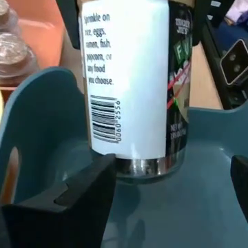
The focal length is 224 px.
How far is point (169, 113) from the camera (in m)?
0.10
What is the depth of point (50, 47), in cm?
24.1
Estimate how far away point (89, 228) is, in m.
0.07
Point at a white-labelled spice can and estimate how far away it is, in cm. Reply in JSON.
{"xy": [131, 82], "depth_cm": 9.3}
